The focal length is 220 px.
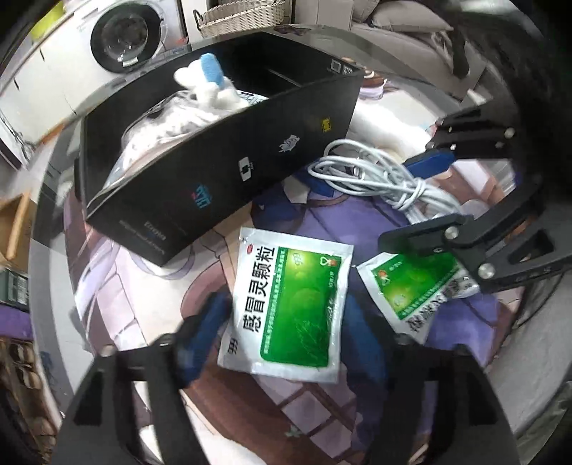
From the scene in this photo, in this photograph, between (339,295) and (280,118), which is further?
(339,295)

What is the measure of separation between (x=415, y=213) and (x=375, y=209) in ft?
0.096

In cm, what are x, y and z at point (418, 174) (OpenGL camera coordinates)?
(9.1, 4.4, -12.6)

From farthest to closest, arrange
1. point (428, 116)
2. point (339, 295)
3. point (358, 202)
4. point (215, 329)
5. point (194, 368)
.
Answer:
point (428, 116)
point (358, 202)
point (339, 295)
point (215, 329)
point (194, 368)

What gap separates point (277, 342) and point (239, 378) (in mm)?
32

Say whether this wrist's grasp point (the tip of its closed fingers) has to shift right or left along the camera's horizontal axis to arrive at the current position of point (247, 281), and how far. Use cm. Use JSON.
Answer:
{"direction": "left", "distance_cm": 2.1}

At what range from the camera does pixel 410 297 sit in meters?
0.116

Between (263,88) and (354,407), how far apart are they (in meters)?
0.272

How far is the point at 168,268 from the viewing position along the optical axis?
125 millimetres

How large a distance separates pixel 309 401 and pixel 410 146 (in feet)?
0.664

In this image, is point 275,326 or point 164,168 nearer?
point 164,168

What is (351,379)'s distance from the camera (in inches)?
4.07

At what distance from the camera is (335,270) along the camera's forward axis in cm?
12.3

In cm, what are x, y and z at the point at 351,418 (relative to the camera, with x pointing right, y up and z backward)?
(3.9, -10.7, -9.3)

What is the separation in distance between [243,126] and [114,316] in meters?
0.145

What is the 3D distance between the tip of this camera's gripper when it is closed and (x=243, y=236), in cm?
4.3

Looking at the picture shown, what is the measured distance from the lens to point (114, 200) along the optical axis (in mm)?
66

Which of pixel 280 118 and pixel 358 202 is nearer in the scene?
pixel 280 118

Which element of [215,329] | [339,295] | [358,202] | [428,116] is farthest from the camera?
[428,116]

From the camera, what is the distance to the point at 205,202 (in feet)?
0.361

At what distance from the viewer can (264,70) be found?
0.543 feet

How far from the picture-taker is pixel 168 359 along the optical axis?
0.063 meters

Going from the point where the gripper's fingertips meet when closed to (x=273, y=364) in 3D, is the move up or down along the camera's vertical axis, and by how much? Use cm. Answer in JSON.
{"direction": "down", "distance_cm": 3.3}

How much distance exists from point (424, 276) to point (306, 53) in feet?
0.583

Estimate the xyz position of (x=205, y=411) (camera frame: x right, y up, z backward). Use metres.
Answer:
(-0.047, -0.102, -0.094)

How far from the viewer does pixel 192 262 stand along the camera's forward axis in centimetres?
12.7

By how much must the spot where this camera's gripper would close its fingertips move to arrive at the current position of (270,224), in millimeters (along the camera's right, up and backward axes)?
(-9, 43, -7)
